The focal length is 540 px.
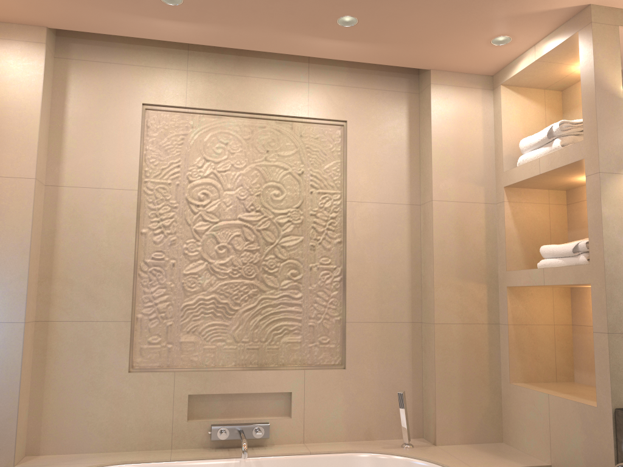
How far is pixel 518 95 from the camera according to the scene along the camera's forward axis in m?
2.93

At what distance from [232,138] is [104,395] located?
4.59ft

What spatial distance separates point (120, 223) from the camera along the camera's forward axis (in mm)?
2625

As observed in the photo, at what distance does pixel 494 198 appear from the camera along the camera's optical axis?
291 centimetres

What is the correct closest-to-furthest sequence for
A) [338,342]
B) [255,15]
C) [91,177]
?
[255,15], [91,177], [338,342]

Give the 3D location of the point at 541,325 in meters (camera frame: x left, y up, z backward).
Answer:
(-1.19, -0.48, -2.80)

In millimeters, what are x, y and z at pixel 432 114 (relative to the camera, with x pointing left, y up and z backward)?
(-650, 640, -2890)

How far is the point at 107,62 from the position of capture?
106 inches

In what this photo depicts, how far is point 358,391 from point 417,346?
40 cm

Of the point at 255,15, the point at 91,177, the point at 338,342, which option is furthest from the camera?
the point at 338,342

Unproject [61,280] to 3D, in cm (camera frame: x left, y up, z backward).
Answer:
(118, -22, -254)

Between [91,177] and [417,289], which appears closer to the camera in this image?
[91,177]

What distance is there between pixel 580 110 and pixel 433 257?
1101 mm

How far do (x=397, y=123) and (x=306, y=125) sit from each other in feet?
1.68

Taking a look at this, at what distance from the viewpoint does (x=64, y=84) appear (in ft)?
8.67

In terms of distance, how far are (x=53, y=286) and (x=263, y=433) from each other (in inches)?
47.9

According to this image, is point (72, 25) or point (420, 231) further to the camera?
point (420, 231)

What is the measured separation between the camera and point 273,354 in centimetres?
274

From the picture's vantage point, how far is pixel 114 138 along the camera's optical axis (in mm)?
2664

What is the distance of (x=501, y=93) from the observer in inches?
114

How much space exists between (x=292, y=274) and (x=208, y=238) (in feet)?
1.53

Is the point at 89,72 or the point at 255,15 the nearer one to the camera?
the point at 255,15

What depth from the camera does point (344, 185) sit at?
2.91m
